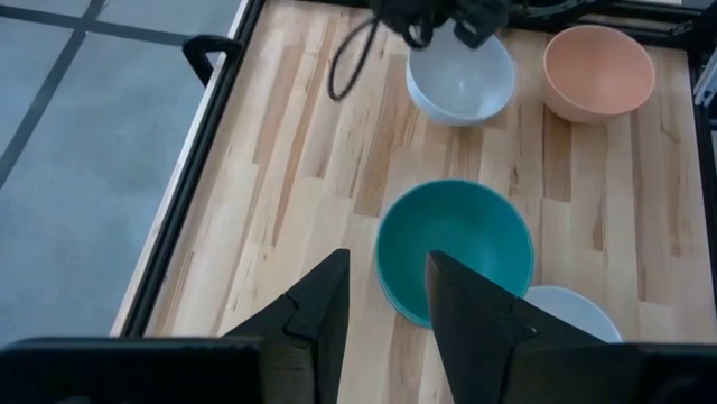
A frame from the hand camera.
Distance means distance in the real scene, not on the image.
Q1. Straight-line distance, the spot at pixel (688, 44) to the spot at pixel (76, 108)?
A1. 2.065 metres.

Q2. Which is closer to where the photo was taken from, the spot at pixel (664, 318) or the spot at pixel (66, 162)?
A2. The spot at pixel (664, 318).

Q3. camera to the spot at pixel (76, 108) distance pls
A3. 1.591 metres.

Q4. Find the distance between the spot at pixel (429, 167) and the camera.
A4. 0.544 metres.

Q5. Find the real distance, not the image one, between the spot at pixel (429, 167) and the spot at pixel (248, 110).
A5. 0.303 metres.

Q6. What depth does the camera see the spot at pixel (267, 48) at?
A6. 0.622 metres.

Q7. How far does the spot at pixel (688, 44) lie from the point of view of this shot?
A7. 0.594 metres.

